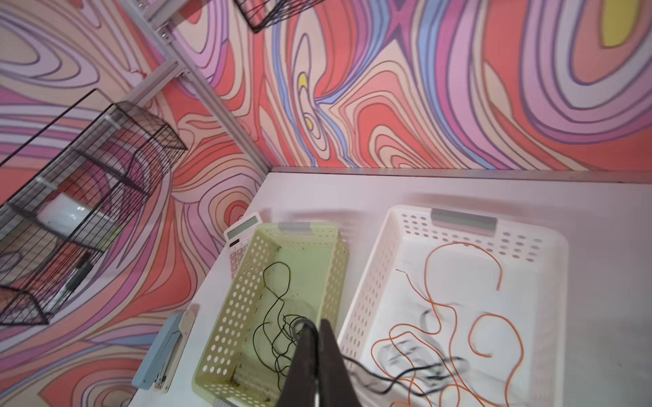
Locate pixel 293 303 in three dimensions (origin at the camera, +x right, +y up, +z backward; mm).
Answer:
(-39, -191, -462)

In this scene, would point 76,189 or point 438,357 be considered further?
point 76,189

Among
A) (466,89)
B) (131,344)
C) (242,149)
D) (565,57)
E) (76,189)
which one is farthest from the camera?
(242,149)

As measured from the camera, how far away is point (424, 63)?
0.371 metres

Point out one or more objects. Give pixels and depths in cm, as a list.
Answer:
- grey stapler [165, 351]: 49.9 cm

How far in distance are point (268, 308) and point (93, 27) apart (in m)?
0.655

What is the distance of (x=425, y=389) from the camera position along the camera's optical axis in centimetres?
30.1

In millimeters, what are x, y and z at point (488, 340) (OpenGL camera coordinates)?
(232, -170, -300)

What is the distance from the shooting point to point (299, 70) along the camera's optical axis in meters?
0.486

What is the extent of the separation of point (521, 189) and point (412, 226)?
0.193 meters

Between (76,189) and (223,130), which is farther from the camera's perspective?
(223,130)

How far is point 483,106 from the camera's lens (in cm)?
37.8

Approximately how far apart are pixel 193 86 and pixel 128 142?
8.62 inches

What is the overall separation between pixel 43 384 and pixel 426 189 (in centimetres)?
86.2

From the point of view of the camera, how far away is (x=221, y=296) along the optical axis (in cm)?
56.8

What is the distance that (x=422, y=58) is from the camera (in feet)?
1.205

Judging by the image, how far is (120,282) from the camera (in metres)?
0.543

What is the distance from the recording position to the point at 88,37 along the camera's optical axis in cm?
46.4
